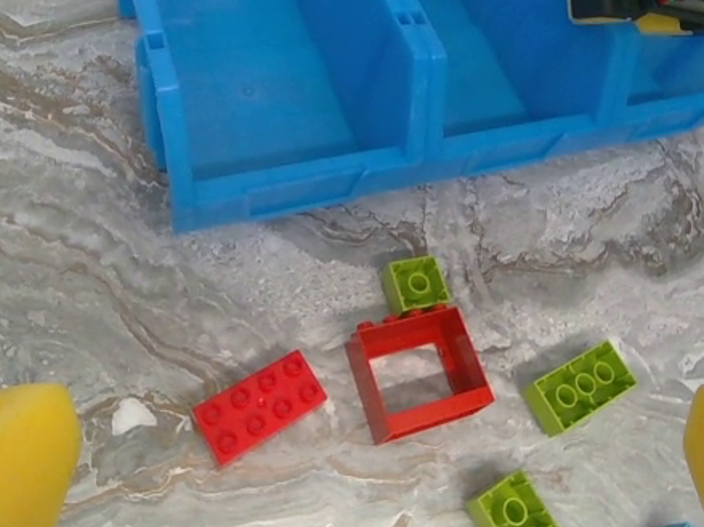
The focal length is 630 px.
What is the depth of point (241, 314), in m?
0.368
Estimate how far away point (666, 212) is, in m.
0.495
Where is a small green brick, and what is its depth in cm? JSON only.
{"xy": [414, 279], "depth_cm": 38.8}
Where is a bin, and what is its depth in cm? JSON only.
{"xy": [284, 191], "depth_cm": 35.4}
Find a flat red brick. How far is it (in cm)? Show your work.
Position in the image: (262, 402)
Edge pixels: (206, 438), (316, 376)
Span in the image = sqrt((316 - 206)**2 + (438 - 376)**2) = 126 px
True span ~ 6.4 cm
Distance from the camera = focal length * true span / span in the image = 630 * 6.4 / 126 = 32.0 cm
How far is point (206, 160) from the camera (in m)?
0.409
